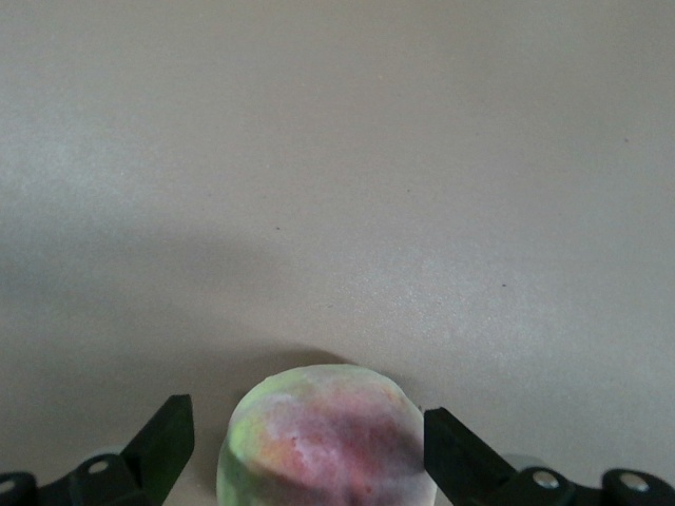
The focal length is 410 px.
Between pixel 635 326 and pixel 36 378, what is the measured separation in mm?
280

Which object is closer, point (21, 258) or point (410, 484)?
point (410, 484)

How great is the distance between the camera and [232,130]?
0.18m

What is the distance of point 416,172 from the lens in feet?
0.64

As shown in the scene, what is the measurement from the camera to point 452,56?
0.663 ft

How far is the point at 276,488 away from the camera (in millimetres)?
134

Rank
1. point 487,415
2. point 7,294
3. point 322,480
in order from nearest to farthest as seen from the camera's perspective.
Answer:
1. point 322,480
2. point 7,294
3. point 487,415

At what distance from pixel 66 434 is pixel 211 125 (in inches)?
5.74

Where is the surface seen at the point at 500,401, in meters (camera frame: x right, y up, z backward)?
(0.077, -0.070, -0.195)

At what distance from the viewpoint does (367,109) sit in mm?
194

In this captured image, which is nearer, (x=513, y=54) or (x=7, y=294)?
(x=7, y=294)

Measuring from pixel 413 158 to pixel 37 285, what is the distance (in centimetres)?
17.5

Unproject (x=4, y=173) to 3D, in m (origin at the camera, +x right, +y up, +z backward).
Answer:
(-0.142, 0.034, -0.171)

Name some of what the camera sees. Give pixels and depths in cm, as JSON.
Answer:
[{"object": "yellowish-pink peach", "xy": [322, 436], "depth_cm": 13.9}]

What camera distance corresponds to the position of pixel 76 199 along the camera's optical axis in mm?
175

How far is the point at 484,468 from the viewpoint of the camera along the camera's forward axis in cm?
10.2

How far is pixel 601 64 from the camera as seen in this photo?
21.3 centimetres

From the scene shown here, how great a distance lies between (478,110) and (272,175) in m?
0.11
